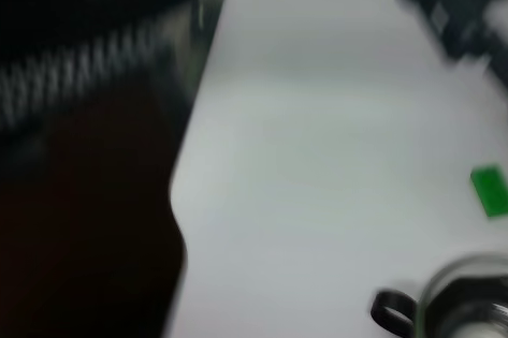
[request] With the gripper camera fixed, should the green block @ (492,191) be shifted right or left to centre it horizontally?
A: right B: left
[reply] B: left
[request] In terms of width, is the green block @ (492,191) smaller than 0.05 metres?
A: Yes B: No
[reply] A: Yes
